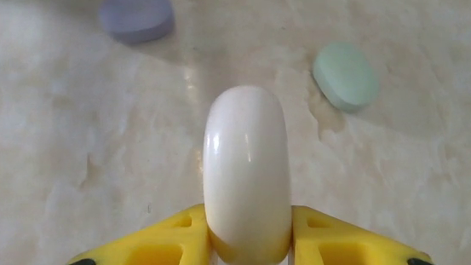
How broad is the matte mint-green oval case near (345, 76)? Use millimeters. Approximately 45 mm.
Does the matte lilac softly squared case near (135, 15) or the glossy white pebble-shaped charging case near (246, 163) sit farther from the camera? The farther one is the matte lilac softly squared case.
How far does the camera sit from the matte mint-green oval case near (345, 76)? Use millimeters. Roughly 270 mm.
